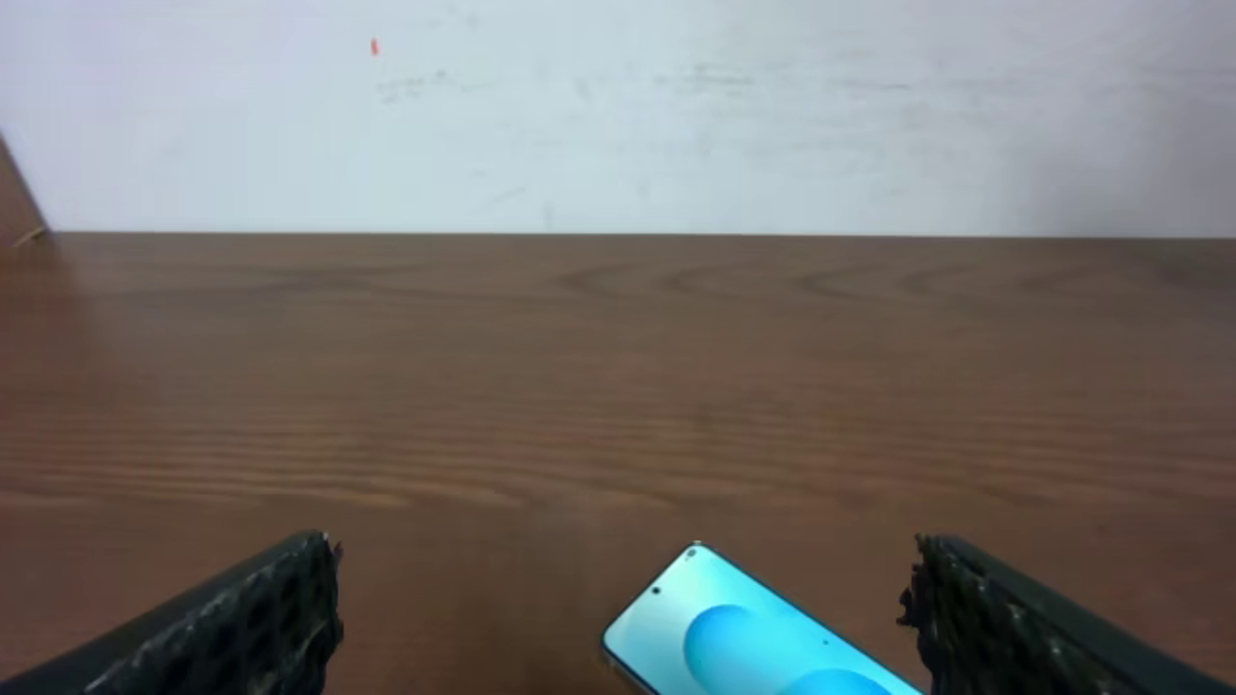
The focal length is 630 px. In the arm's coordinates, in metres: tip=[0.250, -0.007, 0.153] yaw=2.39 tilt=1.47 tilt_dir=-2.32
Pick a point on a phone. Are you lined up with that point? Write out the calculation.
Phone: pixel (709, 636)
Where the gripper would land, going straight down: below the picture
Error right in the picture ≈ 0.038 m
Error up in the picture ≈ 0.089 m
Picture right, in the arm's axes = (cos(yaw), sin(yaw)) = (cos(2.39), sin(2.39)) = (-0.731, 0.683)
Picture up, in the arm's axes = (-sin(yaw), cos(yaw)) = (-0.683, -0.731)
Move = error right × picture right + error up × picture up = 0.038 × (-0.731, 0.683) + 0.089 × (-0.683, -0.731) = (-0.089, -0.039) m
Target = tip + move = (0.250, -0.007) + (-0.089, -0.039) = (0.161, -0.046) m
Distance to move = √((-0.089)² + (-0.039)²) = 0.097 m
Lined up (within 0.02 m)? 0.097 ≥ 0.02, so no
